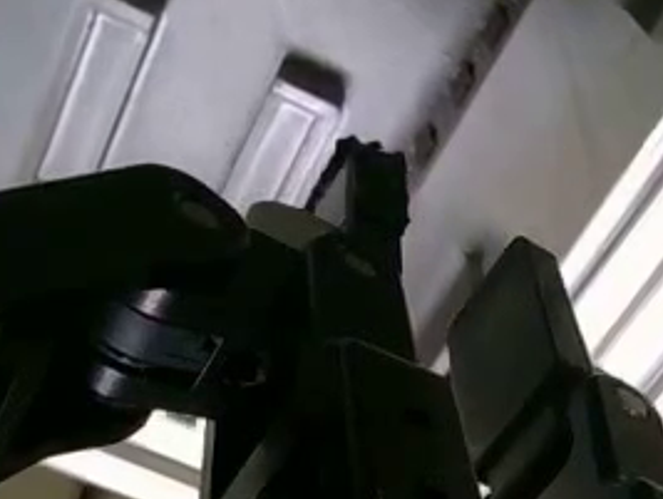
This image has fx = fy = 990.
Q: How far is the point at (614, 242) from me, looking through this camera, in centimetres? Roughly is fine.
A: 26 centimetres.
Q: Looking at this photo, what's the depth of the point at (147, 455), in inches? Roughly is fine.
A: Looks like 12 inches.
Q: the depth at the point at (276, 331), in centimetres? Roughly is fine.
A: It's about 11 centimetres away.
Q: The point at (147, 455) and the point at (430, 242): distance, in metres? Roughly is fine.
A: Just about 0.12 metres.
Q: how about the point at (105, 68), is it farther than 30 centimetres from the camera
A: No
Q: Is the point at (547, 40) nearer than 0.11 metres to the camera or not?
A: No
